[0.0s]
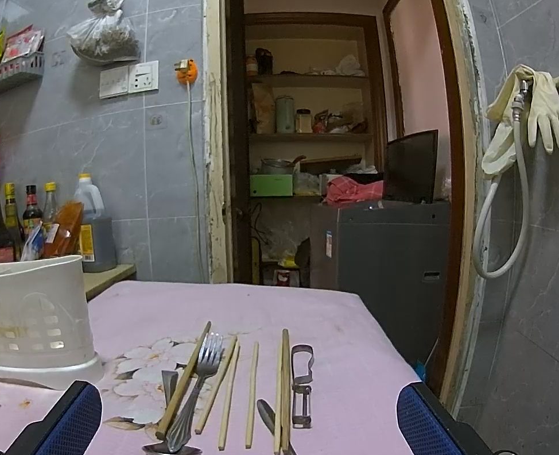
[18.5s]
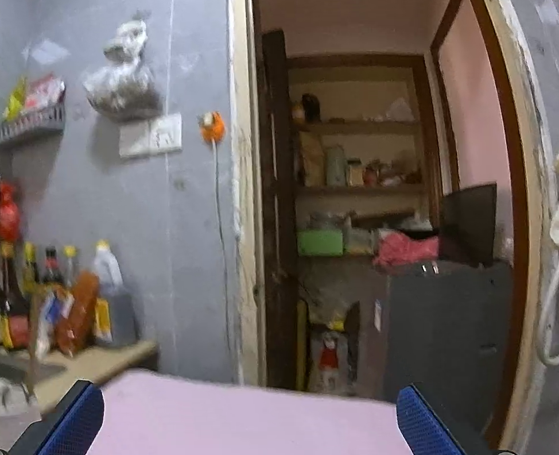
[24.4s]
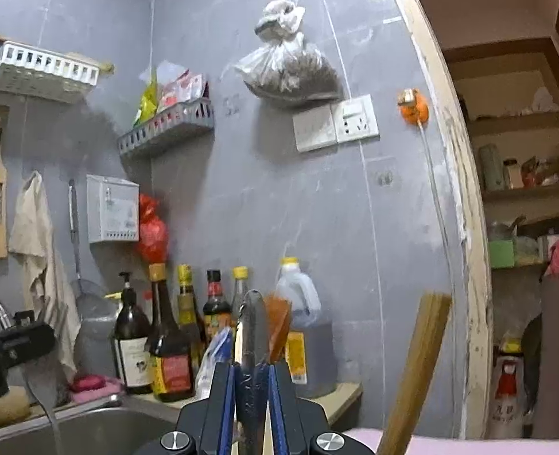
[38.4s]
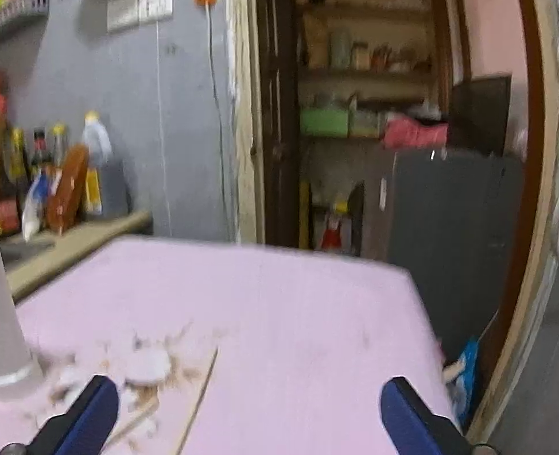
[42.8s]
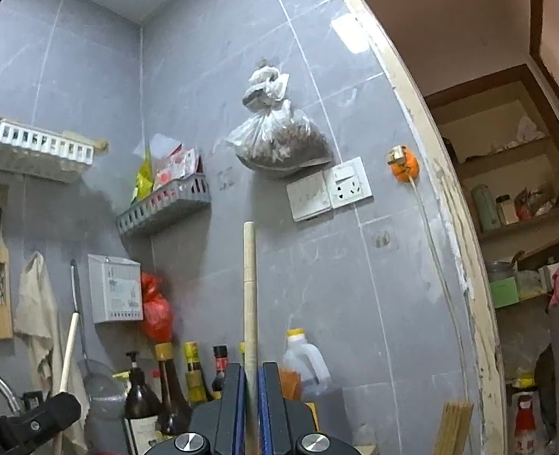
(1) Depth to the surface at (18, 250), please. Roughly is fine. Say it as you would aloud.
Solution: Sixty-one centimetres.
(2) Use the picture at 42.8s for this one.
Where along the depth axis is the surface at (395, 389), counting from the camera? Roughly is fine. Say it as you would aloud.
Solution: Fifty-seven centimetres.
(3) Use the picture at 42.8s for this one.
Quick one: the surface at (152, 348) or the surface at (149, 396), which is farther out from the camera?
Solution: The surface at (152, 348).
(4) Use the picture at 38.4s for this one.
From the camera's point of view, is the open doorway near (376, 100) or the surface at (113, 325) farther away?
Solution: The open doorway near (376, 100).
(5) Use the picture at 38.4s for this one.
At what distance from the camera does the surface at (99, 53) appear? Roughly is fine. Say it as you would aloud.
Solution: Seventy centimetres.
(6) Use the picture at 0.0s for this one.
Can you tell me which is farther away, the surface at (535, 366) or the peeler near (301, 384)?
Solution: The surface at (535, 366).
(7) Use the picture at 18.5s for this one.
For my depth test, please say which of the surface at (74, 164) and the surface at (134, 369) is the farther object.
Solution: The surface at (74, 164).
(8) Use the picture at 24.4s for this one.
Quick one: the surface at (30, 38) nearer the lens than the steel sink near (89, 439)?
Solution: No.
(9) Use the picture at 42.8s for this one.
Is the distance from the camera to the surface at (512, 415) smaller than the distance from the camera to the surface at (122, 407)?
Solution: No.
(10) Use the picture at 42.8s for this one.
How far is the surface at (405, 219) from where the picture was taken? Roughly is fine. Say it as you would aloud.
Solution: Sixty-two centimetres.
